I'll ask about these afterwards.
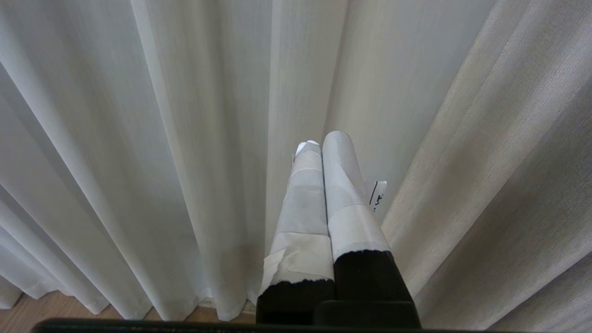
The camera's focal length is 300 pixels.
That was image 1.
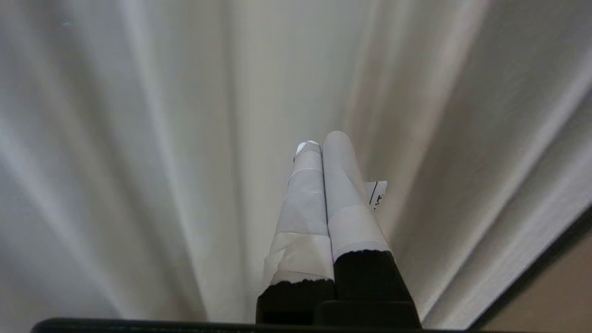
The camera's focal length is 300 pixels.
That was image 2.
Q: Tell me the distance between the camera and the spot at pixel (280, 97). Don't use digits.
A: thirty-six centimetres
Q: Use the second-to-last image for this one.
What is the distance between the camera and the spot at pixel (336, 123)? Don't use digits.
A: forty-three centimetres
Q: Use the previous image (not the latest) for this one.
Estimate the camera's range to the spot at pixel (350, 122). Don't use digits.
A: forty-two centimetres
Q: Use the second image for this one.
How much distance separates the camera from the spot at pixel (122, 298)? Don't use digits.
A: fifty-four centimetres
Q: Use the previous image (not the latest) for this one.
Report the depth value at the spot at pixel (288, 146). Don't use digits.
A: forty-six centimetres
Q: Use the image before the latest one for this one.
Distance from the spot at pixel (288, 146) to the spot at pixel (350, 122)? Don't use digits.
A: ten centimetres
